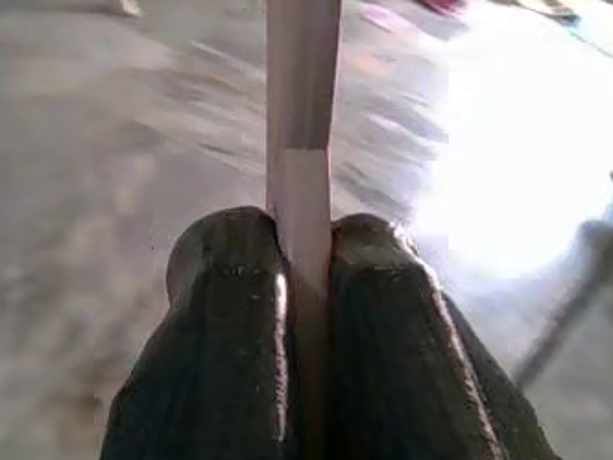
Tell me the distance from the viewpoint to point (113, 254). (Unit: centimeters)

114 centimeters.

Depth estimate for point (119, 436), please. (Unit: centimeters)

6 centimeters.

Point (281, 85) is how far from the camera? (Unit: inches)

3 inches.

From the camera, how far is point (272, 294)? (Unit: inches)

3 inches.

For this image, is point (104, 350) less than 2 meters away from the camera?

Yep.

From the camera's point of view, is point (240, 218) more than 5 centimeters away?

Yep.

